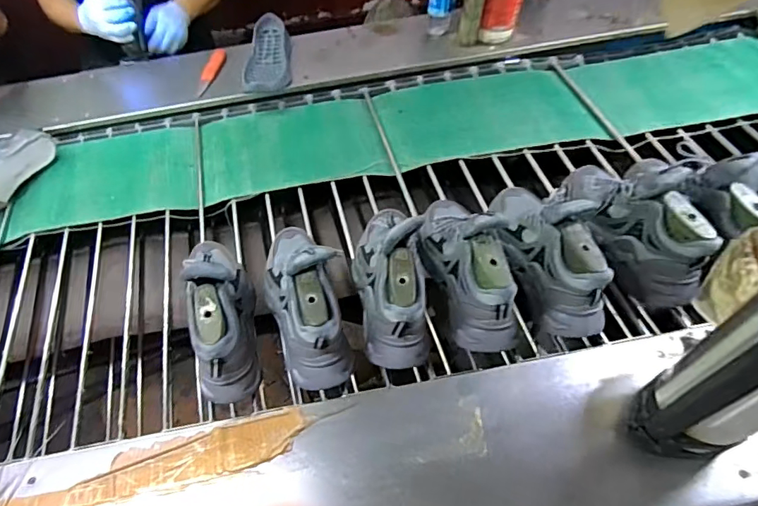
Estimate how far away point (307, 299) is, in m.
0.705
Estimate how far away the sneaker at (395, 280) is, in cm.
75.3
